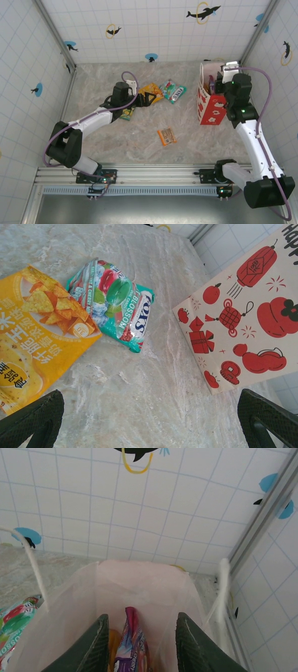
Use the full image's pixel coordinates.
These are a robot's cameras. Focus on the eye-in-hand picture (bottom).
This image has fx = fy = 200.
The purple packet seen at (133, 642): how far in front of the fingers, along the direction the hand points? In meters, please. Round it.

Around 0.10 meters.

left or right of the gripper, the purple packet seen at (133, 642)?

Left.

